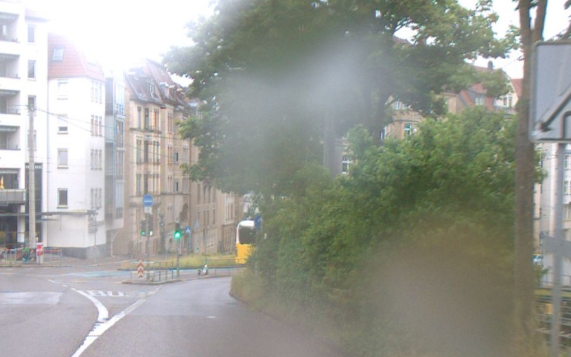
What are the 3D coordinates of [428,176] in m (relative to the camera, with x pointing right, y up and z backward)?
(1.93, 0.02, -15.28)

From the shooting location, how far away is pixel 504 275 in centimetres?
1465

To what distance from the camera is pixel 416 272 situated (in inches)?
595

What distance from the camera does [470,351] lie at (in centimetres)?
1226

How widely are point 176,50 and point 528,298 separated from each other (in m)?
20.6

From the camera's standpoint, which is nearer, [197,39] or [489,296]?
[489,296]

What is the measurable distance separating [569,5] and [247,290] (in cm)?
2704

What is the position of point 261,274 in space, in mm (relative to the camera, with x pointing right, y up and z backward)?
(-872, -3368, -40481)

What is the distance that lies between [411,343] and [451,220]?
1643 mm

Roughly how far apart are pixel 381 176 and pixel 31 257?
60458 millimetres

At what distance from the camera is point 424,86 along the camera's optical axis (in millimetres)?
21762

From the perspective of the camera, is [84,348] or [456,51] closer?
[84,348]

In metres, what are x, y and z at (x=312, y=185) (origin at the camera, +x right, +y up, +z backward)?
(0.62, -0.16, -25.60)

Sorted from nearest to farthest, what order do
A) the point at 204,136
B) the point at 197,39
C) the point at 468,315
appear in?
1. the point at 468,315
2. the point at 197,39
3. the point at 204,136

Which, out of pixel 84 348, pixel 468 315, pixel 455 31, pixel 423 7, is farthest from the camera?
pixel 455 31

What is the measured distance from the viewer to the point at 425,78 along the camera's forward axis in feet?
71.5

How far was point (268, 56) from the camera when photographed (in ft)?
68.2

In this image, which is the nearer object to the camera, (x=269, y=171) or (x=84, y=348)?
(x=84, y=348)

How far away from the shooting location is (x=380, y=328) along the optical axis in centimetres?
1658

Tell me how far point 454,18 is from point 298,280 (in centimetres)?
748

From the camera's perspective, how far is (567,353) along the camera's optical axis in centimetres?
1031

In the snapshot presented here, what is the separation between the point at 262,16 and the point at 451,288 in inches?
356

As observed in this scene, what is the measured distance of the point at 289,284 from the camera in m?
28.2
